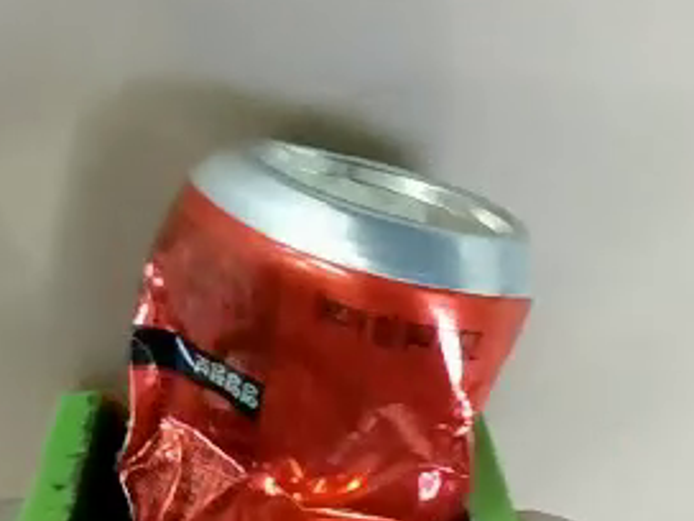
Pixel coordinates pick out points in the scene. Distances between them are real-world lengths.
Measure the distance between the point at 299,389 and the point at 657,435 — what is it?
0.117 m

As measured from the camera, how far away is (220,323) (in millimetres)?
111

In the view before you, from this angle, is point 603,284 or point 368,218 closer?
point 368,218

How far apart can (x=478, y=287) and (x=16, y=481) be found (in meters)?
0.090

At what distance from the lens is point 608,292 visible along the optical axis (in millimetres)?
177

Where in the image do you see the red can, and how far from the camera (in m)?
(322, 412), 0.110 m

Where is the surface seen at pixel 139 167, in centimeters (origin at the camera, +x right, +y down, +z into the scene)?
(-3.2, -1.4, 13.8)

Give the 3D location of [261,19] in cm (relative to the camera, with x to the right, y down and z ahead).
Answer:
(-1.2, -3.6, 13.6)

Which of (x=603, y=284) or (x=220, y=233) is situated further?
(x=603, y=284)

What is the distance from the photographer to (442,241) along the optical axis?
109mm

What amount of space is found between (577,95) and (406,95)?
0.033m

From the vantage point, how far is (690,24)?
16.4 centimetres

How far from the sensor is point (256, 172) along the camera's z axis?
0.367 ft

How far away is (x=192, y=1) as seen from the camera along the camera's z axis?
13.2 centimetres

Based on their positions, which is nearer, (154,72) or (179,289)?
(179,289)

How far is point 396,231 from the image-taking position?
10.7 cm

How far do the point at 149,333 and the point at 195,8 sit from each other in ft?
0.162

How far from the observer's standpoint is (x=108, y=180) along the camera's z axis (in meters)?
0.137
